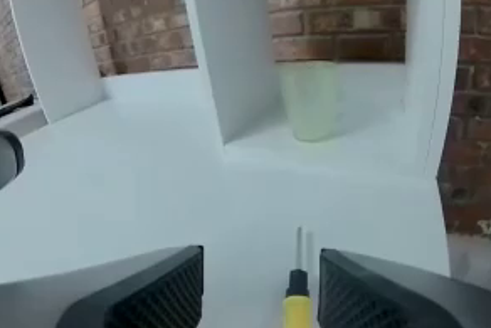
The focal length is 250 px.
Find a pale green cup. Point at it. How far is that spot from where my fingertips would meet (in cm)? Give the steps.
Where the fingertips would meet: pixel (252, 251), depth ~ 10.7 cm
Pale green cup: pixel (311, 101), depth ~ 32.3 cm
Ahead = object depth - fingertip depth = 32.3 - 10.7 = 21.6 cm
Right of the fingertips ~ 6.3 cm
Down from the fingertips ~ -9.2 cm
Distance = sqrt(ahead**2 + right**2 + down**2) = sqrt(21.6**2 + 6.3**2 + (-9.2)**2) = 24.3 cm
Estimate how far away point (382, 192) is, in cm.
26.0
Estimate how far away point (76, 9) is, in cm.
73.9
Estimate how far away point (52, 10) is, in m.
0.673
